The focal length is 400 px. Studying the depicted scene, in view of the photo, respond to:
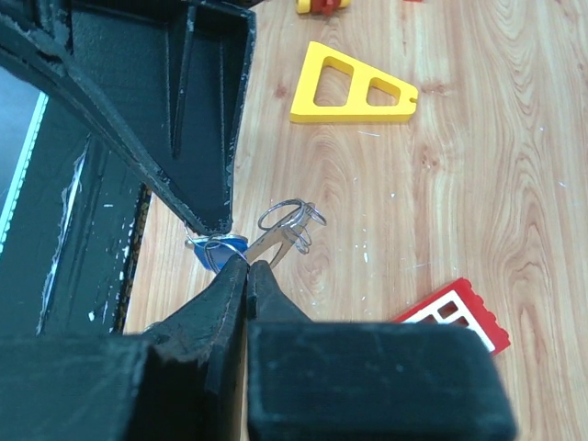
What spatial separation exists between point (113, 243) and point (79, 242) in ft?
0.106

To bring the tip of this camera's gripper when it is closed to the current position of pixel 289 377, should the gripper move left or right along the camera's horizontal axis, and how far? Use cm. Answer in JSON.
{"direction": "right", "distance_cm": 1.7}

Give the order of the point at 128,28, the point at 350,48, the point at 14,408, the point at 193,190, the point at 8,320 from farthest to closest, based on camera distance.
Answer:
the point at 350,48
the point at 8,320
the point at 193,190
the point at 128,28
the point at 14,408

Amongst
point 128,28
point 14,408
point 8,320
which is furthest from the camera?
point 8,320

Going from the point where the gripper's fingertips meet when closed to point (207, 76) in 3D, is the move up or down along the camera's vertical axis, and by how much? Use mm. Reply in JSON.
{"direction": "up", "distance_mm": 68}

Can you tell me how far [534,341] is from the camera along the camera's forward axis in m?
0.365

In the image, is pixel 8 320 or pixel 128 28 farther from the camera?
pixel 8 320

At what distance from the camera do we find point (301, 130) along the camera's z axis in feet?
1.359

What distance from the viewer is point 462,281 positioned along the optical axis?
34.4cm

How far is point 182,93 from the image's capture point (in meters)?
0.127

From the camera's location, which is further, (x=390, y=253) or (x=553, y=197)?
(x=553, y=197)

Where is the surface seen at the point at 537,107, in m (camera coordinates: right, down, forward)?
(0.264, -0.124, 0.446)

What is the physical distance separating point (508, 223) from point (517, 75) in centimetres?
18.1

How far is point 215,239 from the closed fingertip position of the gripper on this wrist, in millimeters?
18

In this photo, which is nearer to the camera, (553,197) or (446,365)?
(446,365)

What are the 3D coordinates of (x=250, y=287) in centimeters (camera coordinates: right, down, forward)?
(-1.2, 1.9, 11.1)

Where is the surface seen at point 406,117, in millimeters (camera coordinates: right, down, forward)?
(116, -108, 419)

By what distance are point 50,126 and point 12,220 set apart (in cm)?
10.5

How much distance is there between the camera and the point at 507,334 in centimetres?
33.6

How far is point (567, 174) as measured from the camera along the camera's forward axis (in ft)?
1.384

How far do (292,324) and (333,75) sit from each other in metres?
0.439

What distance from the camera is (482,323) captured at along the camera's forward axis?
33.2 cm

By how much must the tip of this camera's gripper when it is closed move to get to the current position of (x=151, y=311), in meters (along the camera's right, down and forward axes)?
(-0.111, 0.065, 0.196)

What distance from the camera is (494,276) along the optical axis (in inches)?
14.98

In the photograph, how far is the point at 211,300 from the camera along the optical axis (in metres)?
0.099

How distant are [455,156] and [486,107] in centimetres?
7.4

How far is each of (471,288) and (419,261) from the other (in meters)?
0.053
